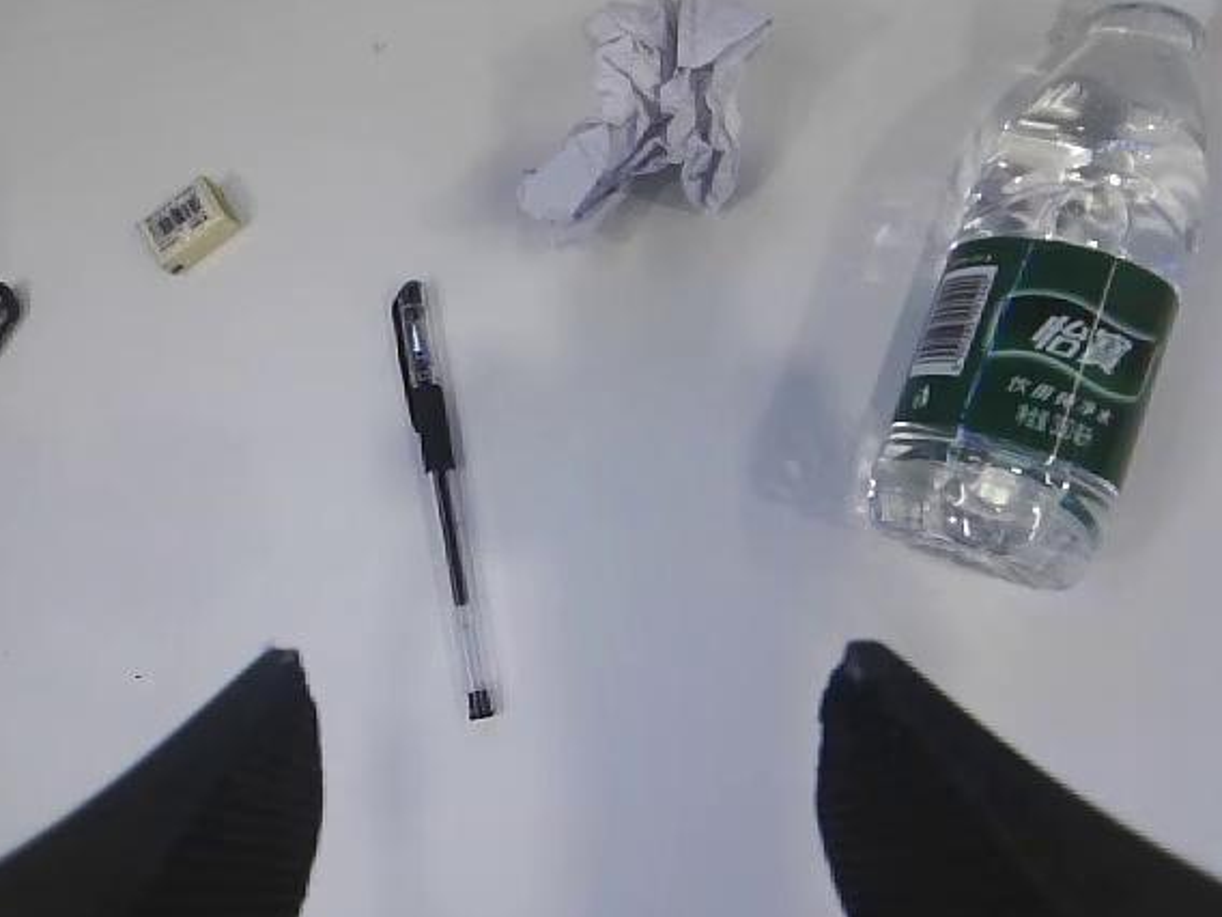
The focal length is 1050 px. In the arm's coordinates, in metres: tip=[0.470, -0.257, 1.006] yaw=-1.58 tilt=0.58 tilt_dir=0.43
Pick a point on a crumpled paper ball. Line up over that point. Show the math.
Crumpled paper ball: at (655, 106)
Spot straight below the gripper: (737, 596)
Offset right in the picture ≈ -0.019 m
Offset up in the picture ≈ 0.149 m
Picture right, in the arm's axes = (cos(yaw), sin(yaw)) = (cos(-1.58), sin(-1.58)) = (-0.009, -1.000)
Picture up, in the arm's axes = (-sin(yaw), cos(yaw)) = (1.000, -0.009)
Move = offset right × picture right + offset up × picture up = -0.019 × (-0.009, -1.000) + 0.149 × (1.000, -0.009) = (0.149, 0.018) m
Target = tip + move = (0.470, -0.257) + (0.149, 0.018) = (0.619, -0.239) m
Length of the move = √(0.149² + 0.018²) = 0.150 m
Lined up to begin with (within 0.02 m)? 0.150 ≥ 0.02, so no
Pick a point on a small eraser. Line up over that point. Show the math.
Small eraser: at (183, 220)
Spot straight below the gripper: (737, 596)
Offset right in the picture ≈ -0.200 m
Offset up in the picture ≈ 0.137 m
Picture right, in the arm's axes = (cos(yaw), sin(yaw)) = (cos(-1.58), sin(-1.58)) = (-0.009, -1.000)
Picture up, in the arm's axes = (-sin(yaw), cos(yaw)) = (1.000, -0.009)
Move = offset right × picture right + offset up × picture up = -0.200 × (-0.009, -1.000) + 0.137 × (1.000, -0.009) = (0.139, 0.199) m
Target = tip + move = (0.470, -0.257) + (0.139, 0.199) = (0.609, -0.058) m
Length of the move = √(0.139² + 0.199²) = 0.243 m
Lined up to begin with (within 0.02 m)? 0.243 ≥ 0.02, so no
